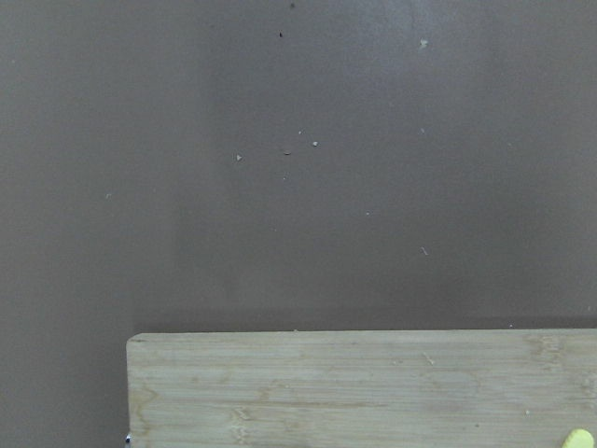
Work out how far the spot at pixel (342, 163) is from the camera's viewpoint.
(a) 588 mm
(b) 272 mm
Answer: (b) 272 mm
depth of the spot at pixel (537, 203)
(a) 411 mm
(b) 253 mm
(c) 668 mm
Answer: (b) 253 mm
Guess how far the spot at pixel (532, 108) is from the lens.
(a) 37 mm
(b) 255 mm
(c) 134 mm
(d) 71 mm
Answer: (b) 255 mm
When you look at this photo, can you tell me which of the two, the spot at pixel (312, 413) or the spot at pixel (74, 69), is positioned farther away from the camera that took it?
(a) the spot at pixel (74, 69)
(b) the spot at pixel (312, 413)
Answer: (a) the spot at pixel (74, 69)
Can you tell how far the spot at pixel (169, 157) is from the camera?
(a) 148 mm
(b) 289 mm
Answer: (b) 289 mm
